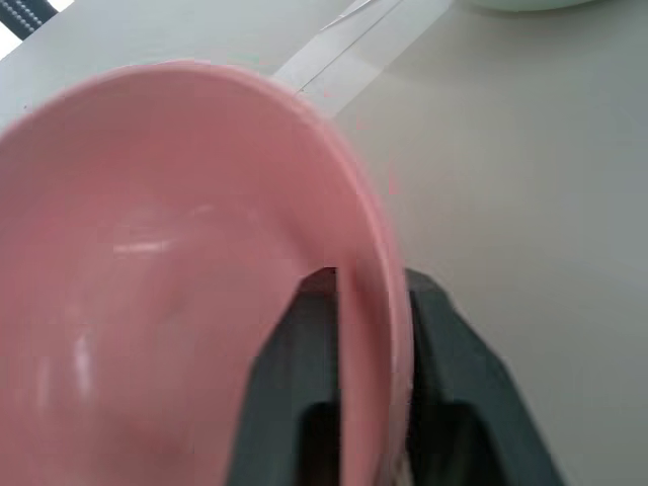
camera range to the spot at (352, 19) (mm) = 223
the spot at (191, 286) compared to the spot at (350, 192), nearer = spot at (350, 192)
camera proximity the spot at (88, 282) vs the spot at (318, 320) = spot at (318, 320)
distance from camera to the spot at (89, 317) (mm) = 132
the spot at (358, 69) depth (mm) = 203
